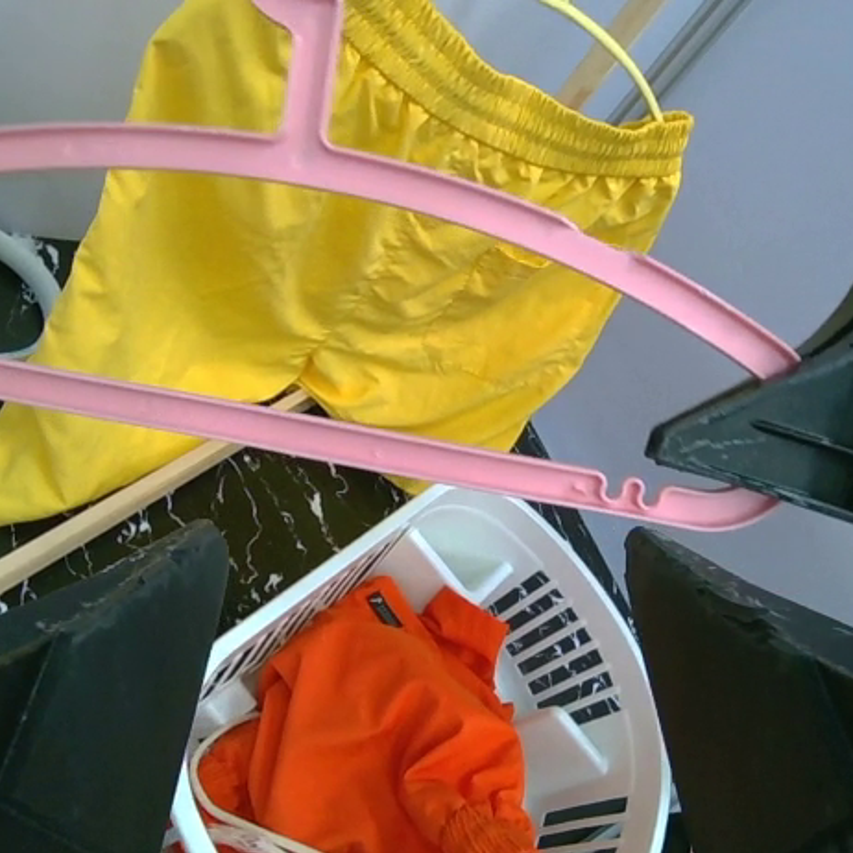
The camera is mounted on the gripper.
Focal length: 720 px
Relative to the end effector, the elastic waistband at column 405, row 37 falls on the left.
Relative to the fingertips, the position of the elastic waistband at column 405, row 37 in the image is higher.
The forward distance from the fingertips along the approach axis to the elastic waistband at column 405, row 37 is 0.38 m.
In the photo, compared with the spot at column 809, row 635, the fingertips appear higher.
